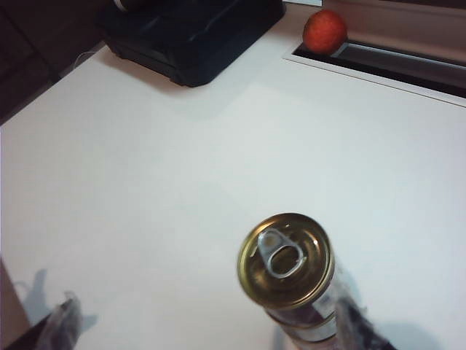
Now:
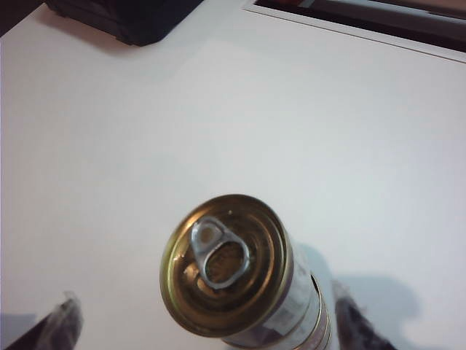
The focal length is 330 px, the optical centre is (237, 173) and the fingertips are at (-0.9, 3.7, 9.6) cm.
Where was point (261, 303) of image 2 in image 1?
[310, 289]
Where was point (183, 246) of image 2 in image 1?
[251, 248]
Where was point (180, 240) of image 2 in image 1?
[249, 244]
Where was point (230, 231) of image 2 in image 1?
[288, 239]
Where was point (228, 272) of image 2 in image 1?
[287, 267]
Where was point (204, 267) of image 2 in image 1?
[269, 263]
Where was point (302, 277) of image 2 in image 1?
[339, 275]
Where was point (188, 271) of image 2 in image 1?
[256, 266]
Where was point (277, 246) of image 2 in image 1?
[322, 250]
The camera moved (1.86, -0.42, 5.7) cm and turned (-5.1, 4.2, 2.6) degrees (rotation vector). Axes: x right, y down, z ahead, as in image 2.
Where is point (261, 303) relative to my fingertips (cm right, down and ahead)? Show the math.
Match in image 1: (310, 289)
Lens distortion: small
Corrected for the turn = (310, 289) rotated by (5.1, -4.2, -2.6) degrees = (288, 253)
Disparity in y = 253 - 303 = -50 px
Pixels from centre = 253 - 173 = 80 px
Depth = (focal length * move down - pixels from centre * move ahead) / disparity = (330 * (-0.42) - 80 * 5.7) / (-50) = (-138.6 - 456) / (-50) = -594.6 / (-50) = 11.9 cm
Right of the camera = (x - centre x) * depth / focal length = (261 - 237) * 11.9 / 330 = 0.9 cm
Down from the camera = (y - centre y) * depth / focal length = (303 - 173) * 11.9 / 330 = 4.7 cm
Offset = (right, down, depth) - fingertips = (0.9, 4.7, 11.9) - (-0.9, 3.7, 9.6) = (1.8, 1.0, 2.3) cm
Would closing now pinch that exact spot? no
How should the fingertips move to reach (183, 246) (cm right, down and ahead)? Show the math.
Match in image 1: (251, 248)
Lens distortion: small
Corrected for the turn = (251, 248) rotated by (5.1, -4.2, -2.6) degrees = (229, 217)
Disparity in x = 229 - 183 = 46 px
Pixels from centre = 229 - 237 = -8 px
Depth = (focal length * move right - pixels from centre * move ahead) / disparity = (330 * 1.86 - (-8) * 5.7) / 46 = (613.8 - (-45.6)) / 46 = 659.4 / 46 = 14.3 cm
Right of the camera = (x - centre x) * depth / focal length = (183 - 237) * 14.3 / 330 = -2.3 cm
Down from the camera = (y - centre y) * depth / focal length = (246 - 173) * 14.3 / 330 = 3.2 cm
Offset = (right, down, depth) - fingertips = (-2.3, 3.2, 14.3) - (-0.9, 3.7, 9.6) = (-1.4, -0.5, 4.7) cm
Would closing now pinch that exact spot? no
